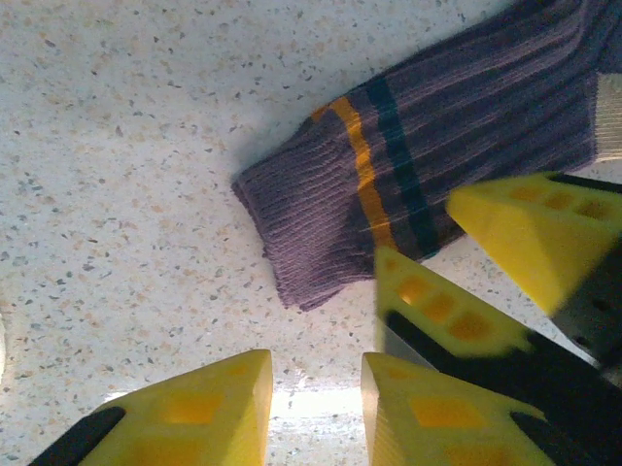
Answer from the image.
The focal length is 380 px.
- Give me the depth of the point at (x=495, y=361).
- About 95 millimetres.
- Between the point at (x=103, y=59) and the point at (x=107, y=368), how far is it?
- About 130 millimetres.
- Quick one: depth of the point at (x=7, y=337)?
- About 155 millimetres.
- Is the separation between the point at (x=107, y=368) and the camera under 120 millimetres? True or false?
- False.
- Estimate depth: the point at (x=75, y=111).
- About 146 millimetres.
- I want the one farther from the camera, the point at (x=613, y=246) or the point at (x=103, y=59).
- The point at (x=103, y=59).
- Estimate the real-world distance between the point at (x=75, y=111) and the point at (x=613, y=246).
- About 193 millimetres.
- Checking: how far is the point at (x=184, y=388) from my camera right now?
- About 71 millimetres.
